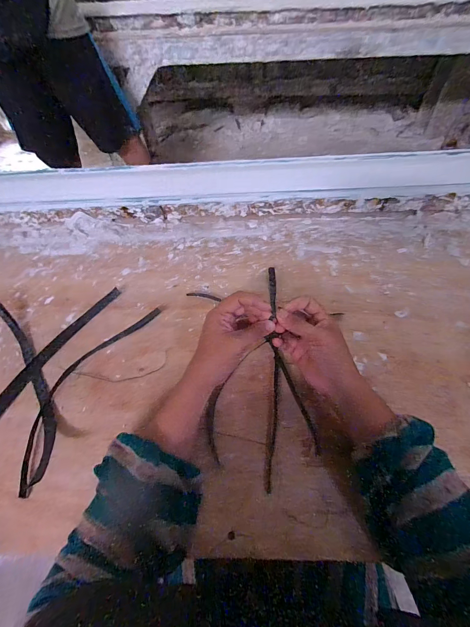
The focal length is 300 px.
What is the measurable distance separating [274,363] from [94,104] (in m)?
1.15

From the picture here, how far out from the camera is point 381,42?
104.0cm

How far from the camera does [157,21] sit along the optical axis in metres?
1.00

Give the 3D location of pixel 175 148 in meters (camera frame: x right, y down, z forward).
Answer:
(-0.398, -1.108, 2.019)

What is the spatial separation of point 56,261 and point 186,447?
39.9 centimetres

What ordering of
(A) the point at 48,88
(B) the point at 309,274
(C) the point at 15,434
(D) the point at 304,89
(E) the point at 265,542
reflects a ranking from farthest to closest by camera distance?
(D) the point at 304,89, (A) the point at 48,88, (B) the point at 309,274, (C) the point at 15,434, (E) the point at 265,542

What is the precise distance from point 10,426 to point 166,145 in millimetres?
2065

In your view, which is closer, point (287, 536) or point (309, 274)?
point (287, 536)

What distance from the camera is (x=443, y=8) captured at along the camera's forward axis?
0.95 metres

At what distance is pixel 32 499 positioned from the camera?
339mm

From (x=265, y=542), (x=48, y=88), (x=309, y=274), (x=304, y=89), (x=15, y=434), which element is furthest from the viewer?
(x=304, y=89)

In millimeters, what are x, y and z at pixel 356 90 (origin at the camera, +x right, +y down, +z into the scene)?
(784, -1443, 1949)

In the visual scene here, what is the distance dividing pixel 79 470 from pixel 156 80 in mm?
2297

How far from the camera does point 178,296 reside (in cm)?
46.9

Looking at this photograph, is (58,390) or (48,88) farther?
(48,88)

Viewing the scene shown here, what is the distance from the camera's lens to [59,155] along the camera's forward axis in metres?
1.11

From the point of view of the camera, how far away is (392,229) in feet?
1.70

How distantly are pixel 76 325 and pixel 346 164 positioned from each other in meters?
0.53

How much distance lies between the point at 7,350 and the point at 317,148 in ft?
7.59

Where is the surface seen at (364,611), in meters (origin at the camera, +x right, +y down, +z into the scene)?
(0.120, 0.276, 0.279)

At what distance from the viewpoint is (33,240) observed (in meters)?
0.54

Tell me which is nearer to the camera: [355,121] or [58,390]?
[58,390]

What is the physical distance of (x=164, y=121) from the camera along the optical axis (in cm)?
200.7
